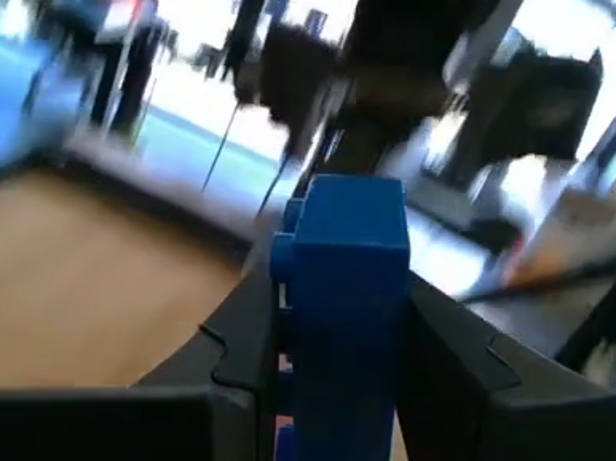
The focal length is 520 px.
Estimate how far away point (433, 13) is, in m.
0.269
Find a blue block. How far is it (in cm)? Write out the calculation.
Position in the image: (339, 318)
Opposite edges: (291, 330), (401, 330)
Size in pixels = 401 - 291 = 110 px
Actual size ~ 1.9 cm
Distance = focal length * actual size / size in pixels = 520 * 1.9 / 110 = 9.0 cm
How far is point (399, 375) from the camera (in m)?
0.090
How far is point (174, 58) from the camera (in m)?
3.313
